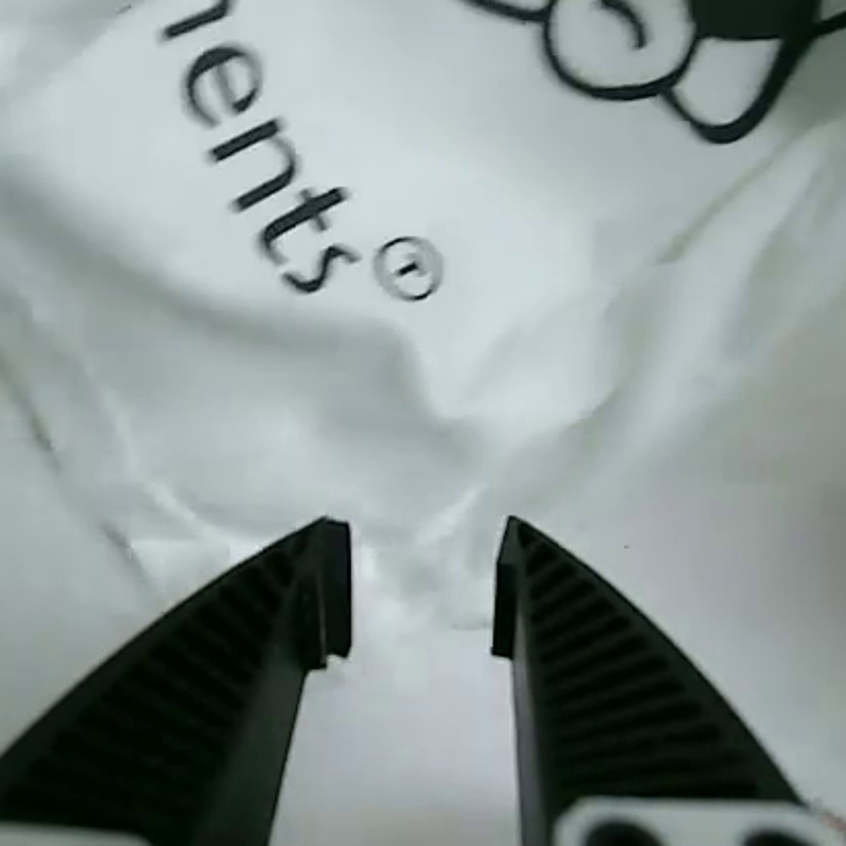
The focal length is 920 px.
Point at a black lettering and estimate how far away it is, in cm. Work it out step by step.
Position in the image: (226, 58)
Opposite edges: (185, 98), (259, 67)
Size in the image = √((259 − 185)² + (98 − 67)²) = 80 px
True size ≈ 1.5 cm
Distance from the camera = focal length × true size ÷ size in the image = 920 × 1.5 ÷ 80 = 17.2 cm
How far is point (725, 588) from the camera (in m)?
0.218
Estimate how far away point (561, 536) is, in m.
0.211
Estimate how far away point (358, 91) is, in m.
0.172
